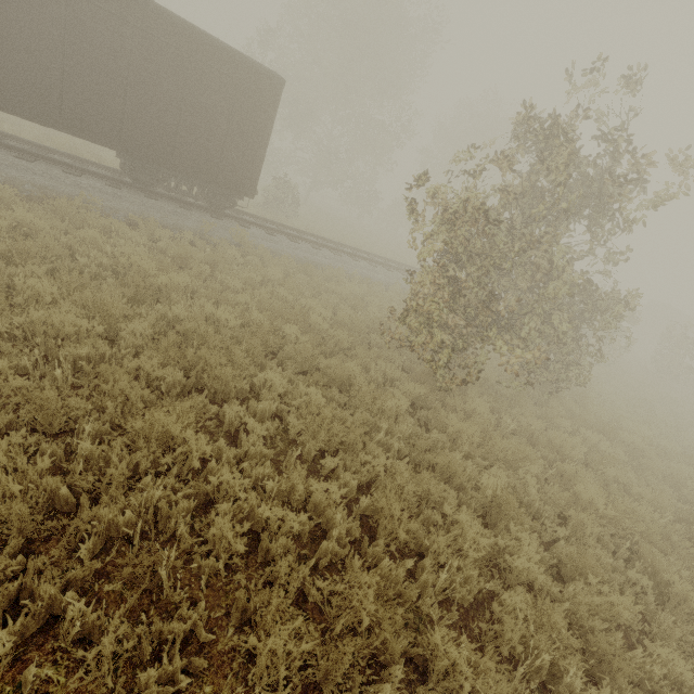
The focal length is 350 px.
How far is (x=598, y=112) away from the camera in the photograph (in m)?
7.87

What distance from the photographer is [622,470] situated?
8141mm

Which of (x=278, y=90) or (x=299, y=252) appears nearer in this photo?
(x=278, y=90)

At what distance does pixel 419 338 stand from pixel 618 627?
5139 millimetres

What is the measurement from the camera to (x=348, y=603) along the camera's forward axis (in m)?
3.11

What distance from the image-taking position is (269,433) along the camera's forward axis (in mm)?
5059

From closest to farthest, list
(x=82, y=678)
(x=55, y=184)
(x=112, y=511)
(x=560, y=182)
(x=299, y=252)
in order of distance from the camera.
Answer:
(x=82, y=678)
(x=112, y=511)
(x=560, y=182)
(x=55, y=184)
(x=299, y=252)

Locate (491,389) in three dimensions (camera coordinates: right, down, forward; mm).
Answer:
(3993, 1181, 9570)

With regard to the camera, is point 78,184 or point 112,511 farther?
point 78,184

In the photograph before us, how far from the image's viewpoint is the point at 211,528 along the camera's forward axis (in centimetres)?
319

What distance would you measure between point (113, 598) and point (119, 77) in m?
11.9

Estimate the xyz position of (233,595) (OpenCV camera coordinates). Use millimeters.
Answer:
(-1043, 2292, 3195)

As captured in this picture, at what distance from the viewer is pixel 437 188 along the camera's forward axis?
256 inches

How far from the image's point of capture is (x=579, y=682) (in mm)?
3322

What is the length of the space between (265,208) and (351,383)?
17.1 meters

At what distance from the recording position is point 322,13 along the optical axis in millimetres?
23922

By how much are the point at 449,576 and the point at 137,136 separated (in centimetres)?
1281

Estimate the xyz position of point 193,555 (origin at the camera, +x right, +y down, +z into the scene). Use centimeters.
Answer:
(-139, 190, 315)

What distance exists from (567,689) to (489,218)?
675cm

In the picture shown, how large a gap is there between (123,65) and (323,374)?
9857 mm

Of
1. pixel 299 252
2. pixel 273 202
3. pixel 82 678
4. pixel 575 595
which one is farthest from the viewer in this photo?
pixel 273 202

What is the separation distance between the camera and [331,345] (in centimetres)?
794

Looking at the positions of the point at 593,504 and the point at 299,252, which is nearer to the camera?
the point at 593,504
